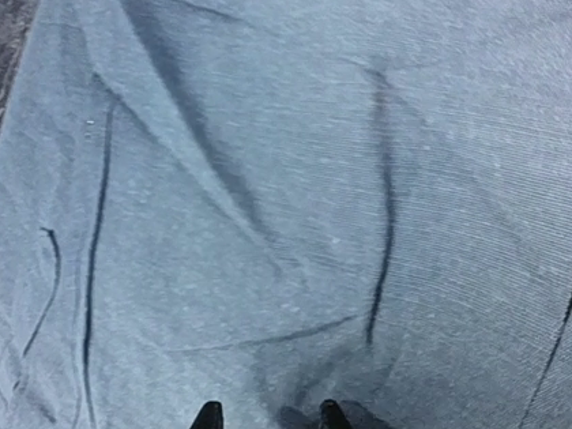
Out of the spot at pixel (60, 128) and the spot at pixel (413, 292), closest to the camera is the spot at pixel (413, 292).
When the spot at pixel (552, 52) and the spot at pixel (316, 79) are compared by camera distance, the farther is the spot at pixel (316, 79).
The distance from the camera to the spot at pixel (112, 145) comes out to 137 mm.
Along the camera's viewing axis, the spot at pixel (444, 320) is 82 mm out.
